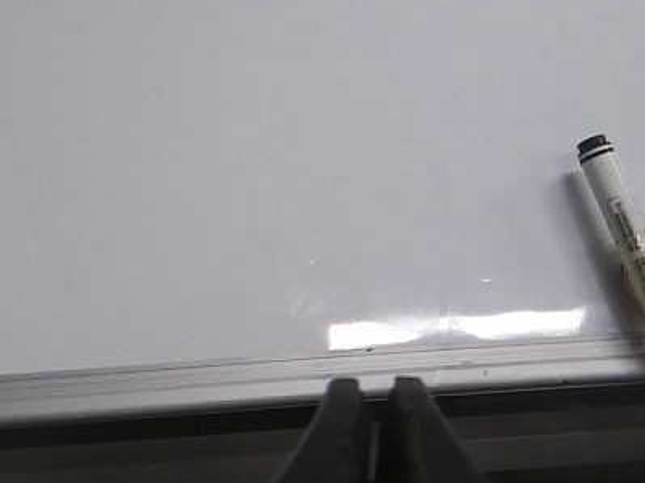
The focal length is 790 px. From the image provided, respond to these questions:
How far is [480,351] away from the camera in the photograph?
33.4 cm

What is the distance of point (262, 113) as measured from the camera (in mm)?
349

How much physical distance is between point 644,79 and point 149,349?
251mm

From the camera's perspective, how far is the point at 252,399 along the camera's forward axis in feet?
1.059

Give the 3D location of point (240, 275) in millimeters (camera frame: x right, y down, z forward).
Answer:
(-34, 14, 335)

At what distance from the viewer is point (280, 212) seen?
1.119 ft

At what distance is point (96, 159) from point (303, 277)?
3.93 inches

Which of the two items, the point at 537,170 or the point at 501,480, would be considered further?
the point at 501,480

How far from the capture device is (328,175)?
0.345 meters

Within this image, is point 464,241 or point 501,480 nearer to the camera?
point 464,241

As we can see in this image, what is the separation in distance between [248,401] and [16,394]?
8.8cm

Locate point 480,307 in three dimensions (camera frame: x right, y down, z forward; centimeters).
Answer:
(6.8, 2.8, 33.8)

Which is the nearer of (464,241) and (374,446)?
(374,446)

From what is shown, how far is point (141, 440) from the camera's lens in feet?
1.099

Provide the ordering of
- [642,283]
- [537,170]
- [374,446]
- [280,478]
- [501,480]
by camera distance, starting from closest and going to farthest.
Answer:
[280,478] < [374,446] < [642,283] < [537,170] < [501,480]

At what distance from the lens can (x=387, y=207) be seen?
344mm

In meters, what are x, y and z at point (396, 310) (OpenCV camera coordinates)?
(0.031, 0.029, 0.336)

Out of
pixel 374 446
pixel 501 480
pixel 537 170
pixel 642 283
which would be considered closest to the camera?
pixel 374 446

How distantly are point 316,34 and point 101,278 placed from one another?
0.463 ft

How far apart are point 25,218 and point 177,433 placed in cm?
10.7

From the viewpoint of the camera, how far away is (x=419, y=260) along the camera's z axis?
0.340 metres

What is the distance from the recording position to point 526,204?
347 mm

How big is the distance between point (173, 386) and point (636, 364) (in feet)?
0.628
